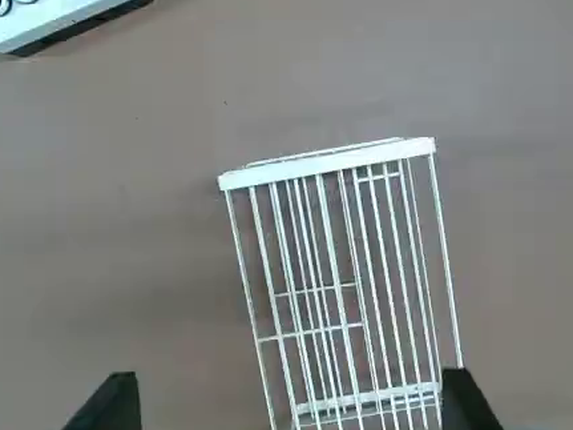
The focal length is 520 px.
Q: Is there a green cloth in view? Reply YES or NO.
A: NO
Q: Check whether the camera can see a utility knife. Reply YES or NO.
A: NO
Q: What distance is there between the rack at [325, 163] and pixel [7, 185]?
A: 407 mm
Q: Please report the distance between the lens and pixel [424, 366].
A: 620 mm
